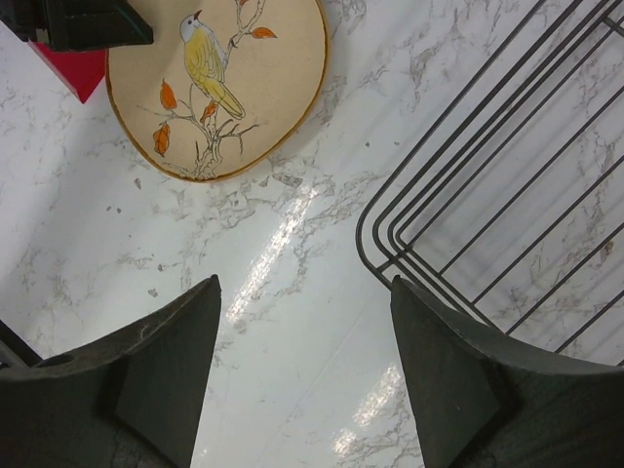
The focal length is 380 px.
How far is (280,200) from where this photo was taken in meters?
0.32

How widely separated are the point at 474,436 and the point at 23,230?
18.29 inches

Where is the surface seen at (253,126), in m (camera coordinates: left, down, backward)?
(0.046, -0.090, -0.315)

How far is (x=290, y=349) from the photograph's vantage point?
325 mm

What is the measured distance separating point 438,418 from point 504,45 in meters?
0.28

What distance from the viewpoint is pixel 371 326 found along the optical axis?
30.7cm

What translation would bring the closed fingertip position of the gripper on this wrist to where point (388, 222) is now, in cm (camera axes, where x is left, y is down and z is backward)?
(-6.4, -3.0, -15.2)

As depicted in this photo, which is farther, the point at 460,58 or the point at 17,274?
the point at 17,274

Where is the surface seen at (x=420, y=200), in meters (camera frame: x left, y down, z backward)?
(-0.085, -0.027, -0.295)

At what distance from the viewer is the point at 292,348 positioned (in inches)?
12.79

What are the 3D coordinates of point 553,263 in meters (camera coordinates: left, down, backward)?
(-0.175, 0.021, -0.273)

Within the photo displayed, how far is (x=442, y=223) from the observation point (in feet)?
0.95

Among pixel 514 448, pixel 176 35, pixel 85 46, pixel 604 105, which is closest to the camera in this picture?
pixel 514 448

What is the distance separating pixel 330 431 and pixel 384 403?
54 millimetres

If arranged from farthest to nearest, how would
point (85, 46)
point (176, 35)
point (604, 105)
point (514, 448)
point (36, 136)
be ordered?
1. point (36, 136)
2. point (176, 35)
3. point (85, 46)
4. point (604, 105)
5. point (514, 448)

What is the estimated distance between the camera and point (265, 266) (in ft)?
1.08

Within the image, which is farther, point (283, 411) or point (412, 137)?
point (283, 411)

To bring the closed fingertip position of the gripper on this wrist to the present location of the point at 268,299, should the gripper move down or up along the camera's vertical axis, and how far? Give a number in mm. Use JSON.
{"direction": "down", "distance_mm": 35}

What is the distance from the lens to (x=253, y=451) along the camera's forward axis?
0.34m

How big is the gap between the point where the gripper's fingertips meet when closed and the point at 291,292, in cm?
17.7

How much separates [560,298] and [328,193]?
188mm

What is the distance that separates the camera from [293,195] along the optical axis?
32.0cm

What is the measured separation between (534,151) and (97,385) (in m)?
0.30

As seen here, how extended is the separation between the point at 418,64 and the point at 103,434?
1.001 feet

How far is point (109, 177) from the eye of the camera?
367 mm

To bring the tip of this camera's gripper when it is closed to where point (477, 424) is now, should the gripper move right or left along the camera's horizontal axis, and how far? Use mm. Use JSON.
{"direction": "right", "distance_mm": 35}

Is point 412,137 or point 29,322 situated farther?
point 29,322
